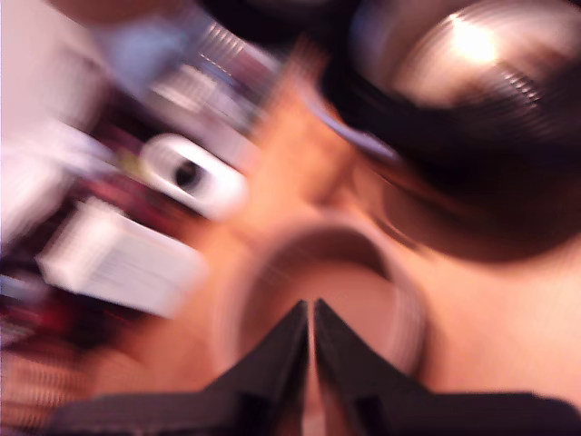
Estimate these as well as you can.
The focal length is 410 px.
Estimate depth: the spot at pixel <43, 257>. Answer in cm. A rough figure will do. 41 centimetres
